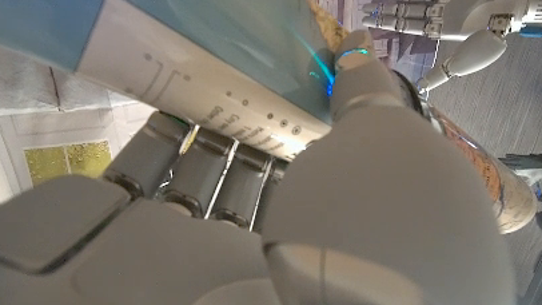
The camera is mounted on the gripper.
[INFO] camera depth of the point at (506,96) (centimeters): 142.3
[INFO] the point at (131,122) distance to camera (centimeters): 62.4
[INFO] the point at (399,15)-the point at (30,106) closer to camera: point at (399,15)
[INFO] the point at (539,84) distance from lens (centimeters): 136.4
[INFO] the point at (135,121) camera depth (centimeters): 62.8
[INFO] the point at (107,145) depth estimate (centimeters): 61.2
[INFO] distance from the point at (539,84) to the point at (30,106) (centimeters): 190.3
